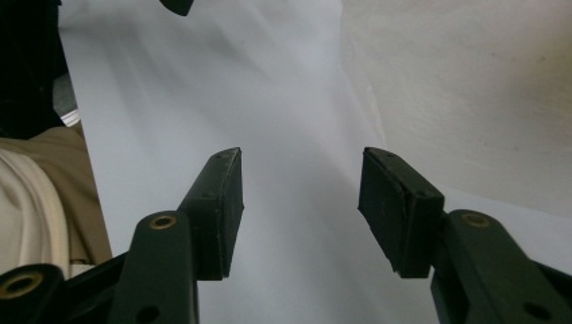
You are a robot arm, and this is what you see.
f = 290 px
the point at (x=204, y=204) depth (from camera) = 72 millimeters
the bag at (x=474, y=88) distance from viewpoint = 189 millimeters
depth to the point at (x=289, y=30) = 250 millimeters
measured depth of the point at (x=285, y=304) = 145 millimeters
measured depth of the point at (x=544, y=254) = 137 millimeters
nearer item, the point at (x=189, y=250) vs the point at (x=244, y=197) = the point at (x=189, y=250)
distance from camera to the point at (x=167, y=22) = 284 millimeters
